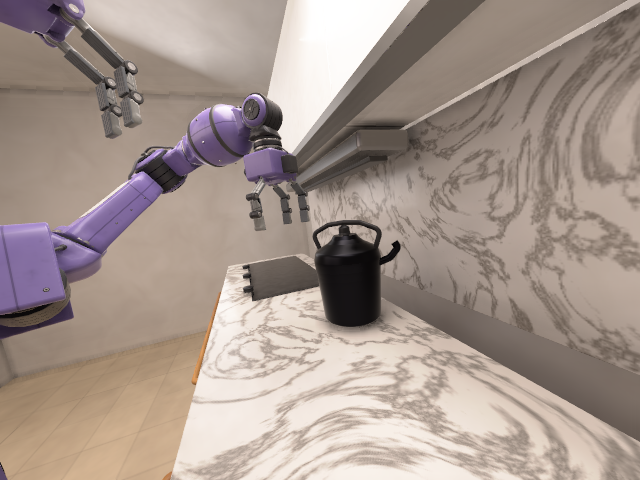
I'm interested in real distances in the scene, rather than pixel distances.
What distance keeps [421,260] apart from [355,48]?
730 mm

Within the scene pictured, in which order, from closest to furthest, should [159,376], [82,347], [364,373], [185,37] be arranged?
[364,373] → [185,37] → [159,376] → [82,347]

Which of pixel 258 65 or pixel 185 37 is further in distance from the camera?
pixel 258 65

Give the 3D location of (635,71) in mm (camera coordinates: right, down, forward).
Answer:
(522, -279, 380)

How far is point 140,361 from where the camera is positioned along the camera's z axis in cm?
228.7

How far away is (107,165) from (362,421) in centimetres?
315.0

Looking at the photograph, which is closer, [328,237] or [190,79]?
[328,237]

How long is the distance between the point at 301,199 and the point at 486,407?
0.545 m

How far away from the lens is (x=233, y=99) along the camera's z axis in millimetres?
2657

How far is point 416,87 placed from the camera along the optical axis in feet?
1.851

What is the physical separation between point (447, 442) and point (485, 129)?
2.311 feet

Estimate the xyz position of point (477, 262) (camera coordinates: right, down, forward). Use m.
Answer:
(0.475, 0.068, 0.693)

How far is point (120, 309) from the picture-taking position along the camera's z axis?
8.140 ft

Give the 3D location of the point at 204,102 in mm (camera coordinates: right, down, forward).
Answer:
(-1291, -1536, 2566)

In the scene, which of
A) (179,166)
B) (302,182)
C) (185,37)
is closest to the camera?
(179,166)

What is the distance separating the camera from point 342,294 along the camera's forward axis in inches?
26.70

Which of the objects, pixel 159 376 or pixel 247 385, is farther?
pixel 159 376

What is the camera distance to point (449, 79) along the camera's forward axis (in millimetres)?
544

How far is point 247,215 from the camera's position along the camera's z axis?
2.817 meters

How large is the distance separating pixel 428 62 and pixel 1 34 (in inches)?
109.04

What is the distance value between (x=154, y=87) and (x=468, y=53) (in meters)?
2.931

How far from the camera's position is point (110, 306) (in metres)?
2.450

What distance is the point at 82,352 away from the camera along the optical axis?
240.7 centimetres
